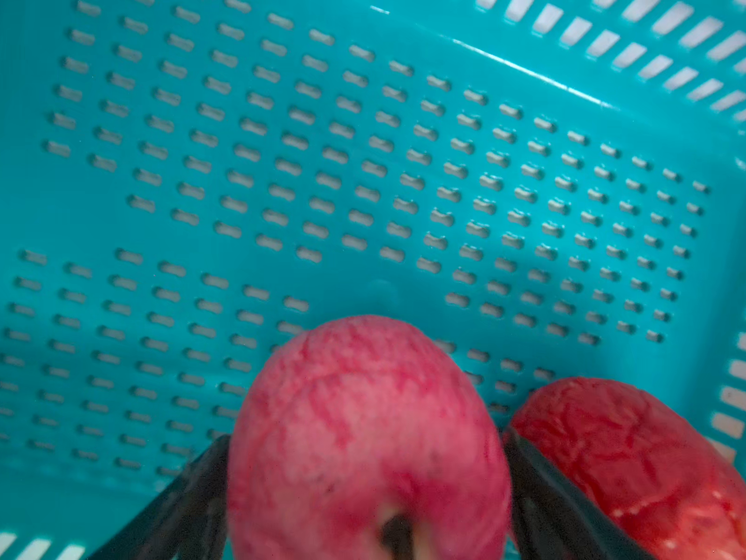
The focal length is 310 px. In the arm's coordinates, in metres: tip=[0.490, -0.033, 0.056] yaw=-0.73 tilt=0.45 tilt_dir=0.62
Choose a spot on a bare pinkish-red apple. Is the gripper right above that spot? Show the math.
Bare pinkish-red apple: at (366, 412)
Spot straight below the gripper: (367, 408)
Error right in the picture ≈ -0.006 m
Error up in the picture ≈ 0.027 m
Picture right, in the arm's axes = (cos(yaw), sin(yaw)) = (cos(-0.73), sin(-0.73)) = (0.745, -0.667)
Picture up, in the arm's axes = (-sin(yaw), cos(yaw)) = (0.667, 0.745)
Move = error right × picture right + error up × picture up = -0.006 × (0.745, -0.667) + 0.027 × (0.667, 0.745) = (0.014, 0.024) m
Target = tip + move = (0.490, -0.033) + (0.014, 0.024) = (0.504, -0.009) m
Length of the move = √(0.014² + 0.024²) = 0.028 m
Lined up (within 0.02 m)? 0.028 ≥ 0.02, so no
